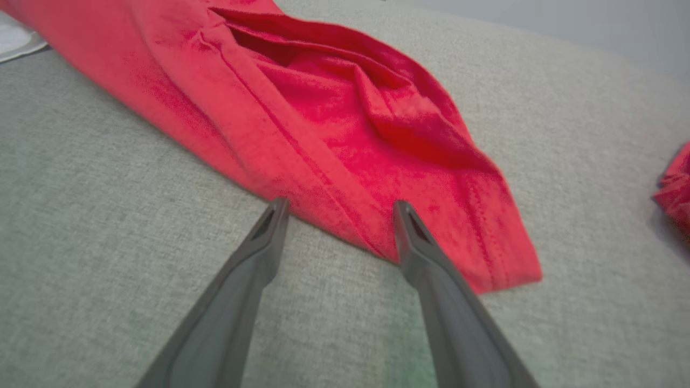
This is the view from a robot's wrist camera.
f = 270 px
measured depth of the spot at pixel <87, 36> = 15 cm
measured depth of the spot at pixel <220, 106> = 12 cm
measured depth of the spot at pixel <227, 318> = 6 cm
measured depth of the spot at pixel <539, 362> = 9 cm
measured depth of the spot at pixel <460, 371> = 5 cm
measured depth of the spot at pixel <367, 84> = 14 cm
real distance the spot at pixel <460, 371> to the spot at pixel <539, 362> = 6 cm
